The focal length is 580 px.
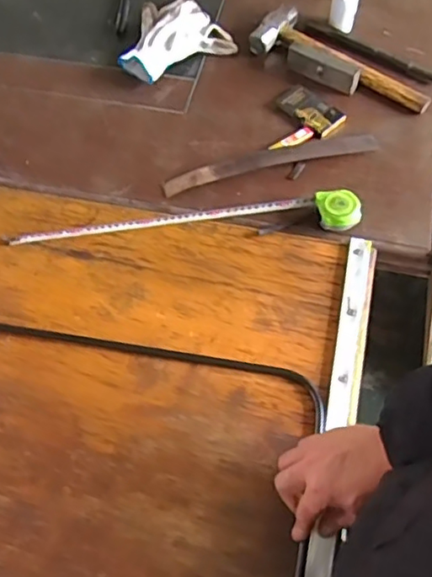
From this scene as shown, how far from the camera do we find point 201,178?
0.851m

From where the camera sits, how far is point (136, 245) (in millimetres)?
823

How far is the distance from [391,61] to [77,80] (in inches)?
20.40

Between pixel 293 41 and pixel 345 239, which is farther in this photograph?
pixel 293 41

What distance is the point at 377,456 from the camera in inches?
21.74

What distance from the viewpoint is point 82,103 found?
37.54 inches

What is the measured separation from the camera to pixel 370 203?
2.723ft

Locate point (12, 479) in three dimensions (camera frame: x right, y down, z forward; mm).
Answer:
(-236, 221, 671)

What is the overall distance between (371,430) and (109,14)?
0.859 meters

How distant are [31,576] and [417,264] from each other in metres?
0.625

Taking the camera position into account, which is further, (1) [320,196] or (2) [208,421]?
(1) [320,196]

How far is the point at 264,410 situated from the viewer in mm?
703

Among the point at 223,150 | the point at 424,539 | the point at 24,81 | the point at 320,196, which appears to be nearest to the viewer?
the point at 424,539

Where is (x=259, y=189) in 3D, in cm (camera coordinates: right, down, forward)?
(6.4, -14.3, 85.2)

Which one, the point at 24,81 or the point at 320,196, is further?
the point at 24,81

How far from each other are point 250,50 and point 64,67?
0.318m

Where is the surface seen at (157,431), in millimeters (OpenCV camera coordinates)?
(-70, 172, 697)

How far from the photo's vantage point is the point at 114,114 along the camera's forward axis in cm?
94.3

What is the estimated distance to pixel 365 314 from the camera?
75.1 centimetres

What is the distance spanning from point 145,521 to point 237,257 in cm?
35.9

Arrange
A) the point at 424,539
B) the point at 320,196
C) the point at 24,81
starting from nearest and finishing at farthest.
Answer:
1. the point at 424,539
2. the point at 320,196
3. the point at 24,81

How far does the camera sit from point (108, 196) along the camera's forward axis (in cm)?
86.2

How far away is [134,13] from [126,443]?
2.665ft
